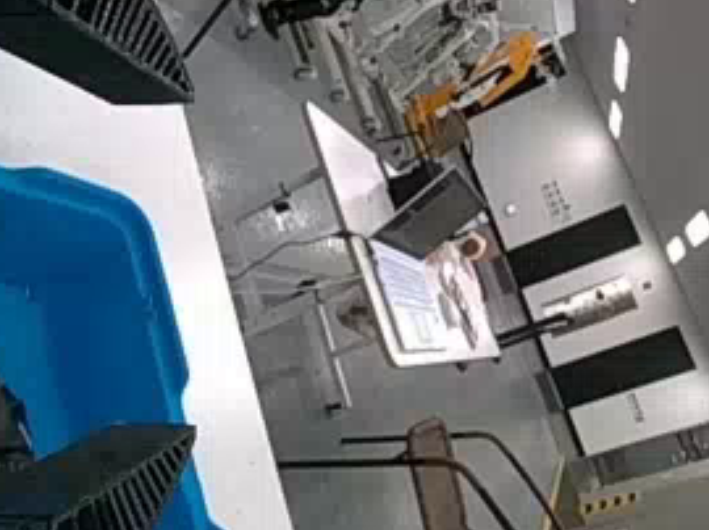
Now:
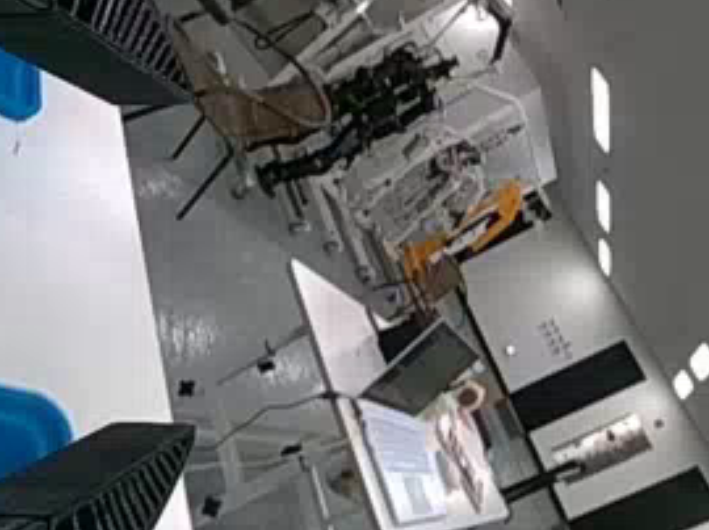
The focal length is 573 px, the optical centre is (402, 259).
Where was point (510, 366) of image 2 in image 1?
[509, 225]
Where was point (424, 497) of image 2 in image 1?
[427, 330]
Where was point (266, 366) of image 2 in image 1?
[281, 206]
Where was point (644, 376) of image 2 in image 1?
[639, 240]
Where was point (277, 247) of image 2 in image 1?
[283, 93]
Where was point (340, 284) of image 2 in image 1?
[352, 131]
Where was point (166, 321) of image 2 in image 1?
hidden
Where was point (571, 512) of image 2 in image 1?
[554, 361]
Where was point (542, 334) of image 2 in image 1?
[543, 195]
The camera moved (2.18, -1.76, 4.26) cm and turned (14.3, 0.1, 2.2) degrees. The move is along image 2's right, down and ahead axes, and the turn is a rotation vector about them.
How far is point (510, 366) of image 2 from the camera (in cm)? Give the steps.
Same point in image 1: (509, 225)
Lens distortion: small
With the camera's turn undone = (509, 225) rotated by (-14.3, -0.1, -2.2) degrees = (511, 365)
Shift in x = 511 - 510 = 1 px, too small to triangulate
Depth by eye: about 840.8 cm
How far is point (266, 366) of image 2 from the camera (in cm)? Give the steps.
Same point in image 1: (281, 206)
Lens distortion: small
With the camera's turn undone = (281, 206) rotated by (-14.3, -0.1, -2.2) degrees = (280, 355)
Shift in x = 280 - 266 = 14 px
Pixels from centre = 280 - 402 = -122 px
Depth = (focal length * move right - pixels from centre * move ahead) / shift = (573 * 2.18 - (-122) * 4.26) / 14 = (1249.14 - (-519.72)) / 14 = 1768.86 / 14 = 126.3 cm
